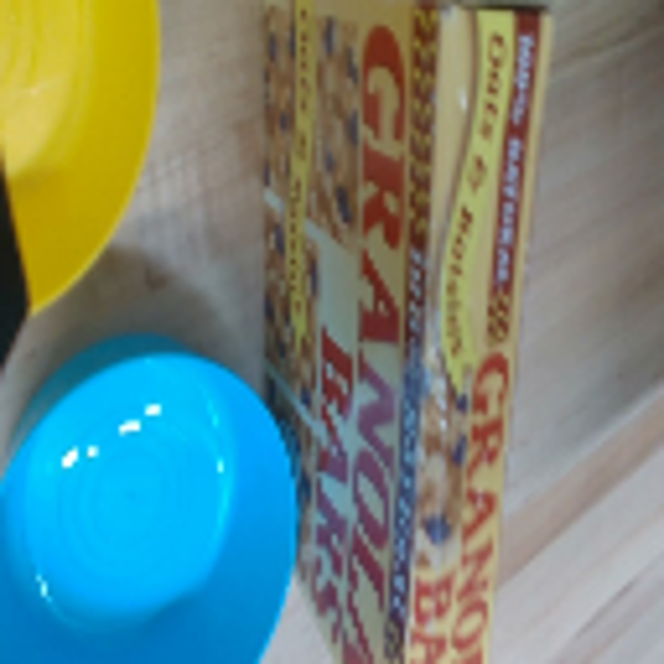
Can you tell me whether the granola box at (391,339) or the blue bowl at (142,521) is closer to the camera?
the granola box
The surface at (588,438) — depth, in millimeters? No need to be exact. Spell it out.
four hundred sixteen millimetres
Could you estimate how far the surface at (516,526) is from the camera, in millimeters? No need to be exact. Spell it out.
four hundred millimetres
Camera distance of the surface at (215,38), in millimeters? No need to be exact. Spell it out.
two hundred forty-one millimetres
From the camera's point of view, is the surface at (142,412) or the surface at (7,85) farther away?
the surface at (142,412)
